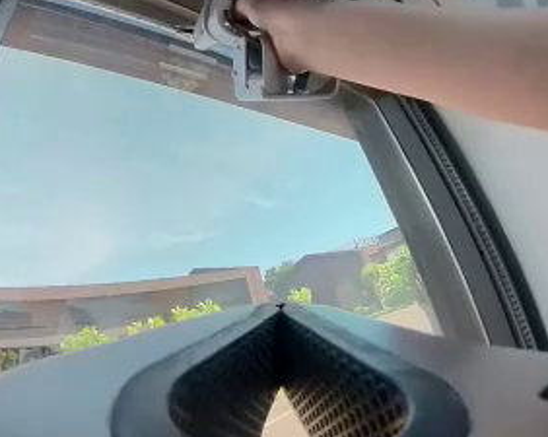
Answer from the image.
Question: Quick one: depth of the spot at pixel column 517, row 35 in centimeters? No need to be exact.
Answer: The spot at pixel column 517, row 35 sits about 12 cm away.

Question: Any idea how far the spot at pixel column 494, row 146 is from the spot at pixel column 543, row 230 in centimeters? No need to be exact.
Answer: roughly 22 cm

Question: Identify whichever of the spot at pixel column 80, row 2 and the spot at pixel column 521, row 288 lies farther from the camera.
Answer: The spot at pixel column 521, row 288 is farther.

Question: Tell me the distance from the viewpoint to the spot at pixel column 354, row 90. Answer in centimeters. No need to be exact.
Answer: It's about 70 cm away.

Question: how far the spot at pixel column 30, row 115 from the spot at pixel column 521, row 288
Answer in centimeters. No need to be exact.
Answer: I'd say 95 cm.

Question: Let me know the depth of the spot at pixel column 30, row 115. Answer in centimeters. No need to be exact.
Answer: Roughly 29 cm.

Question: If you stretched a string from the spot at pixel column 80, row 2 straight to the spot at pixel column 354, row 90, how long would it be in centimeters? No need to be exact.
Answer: Around 63 cm.

